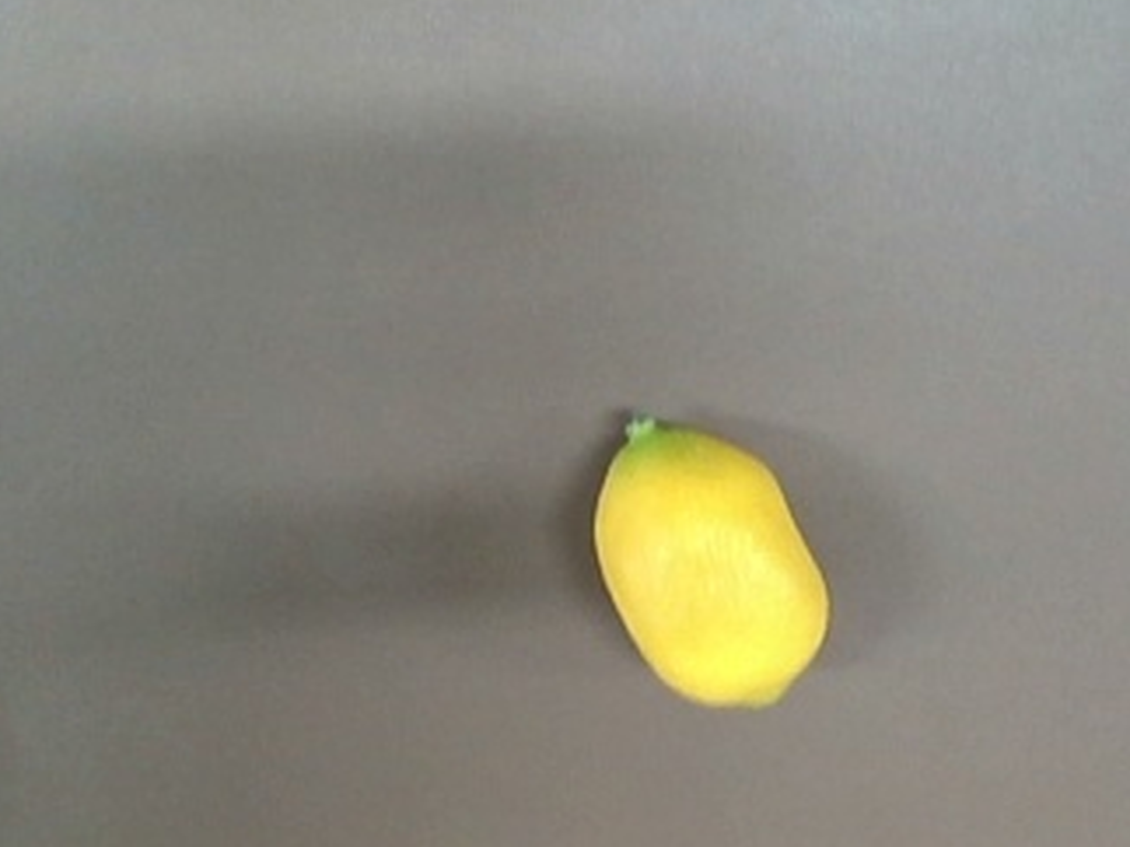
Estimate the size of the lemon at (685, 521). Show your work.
Real size ≈ 9.3 cm
Opposite edges: (636, 418), (772, 703)
Size in the image = √((772 - 636)² + (703 - 418)²) = 316 px
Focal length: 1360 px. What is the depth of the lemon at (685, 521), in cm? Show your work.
Distance from the camera = focal length · real size / size in the image = 1360 · 9.3 / 316 = 40.0 cm
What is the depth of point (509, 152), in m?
0.390
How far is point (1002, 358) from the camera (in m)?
0.415
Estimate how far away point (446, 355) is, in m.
0.411
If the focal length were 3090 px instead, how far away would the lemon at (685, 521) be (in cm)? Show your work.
Distance from the camera = focal length · real size / size in the image = 3090 · 9.3 / 316 = 90.9 cm
